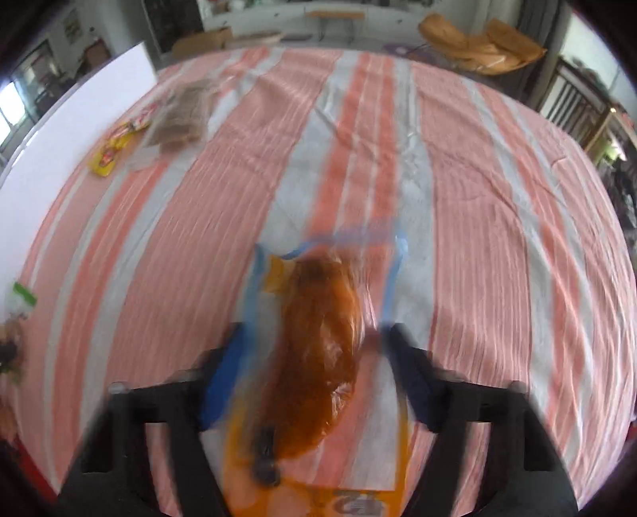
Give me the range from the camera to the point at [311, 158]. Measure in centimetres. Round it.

18

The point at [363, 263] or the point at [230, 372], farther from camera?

point at [363, 263]

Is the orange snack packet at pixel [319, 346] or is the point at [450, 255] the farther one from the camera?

point at [450, 255]

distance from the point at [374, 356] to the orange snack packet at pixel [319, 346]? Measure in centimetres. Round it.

4

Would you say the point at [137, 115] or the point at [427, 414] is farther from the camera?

point at [137, 115]

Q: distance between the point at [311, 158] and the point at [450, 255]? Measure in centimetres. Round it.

13

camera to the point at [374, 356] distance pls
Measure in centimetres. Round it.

12

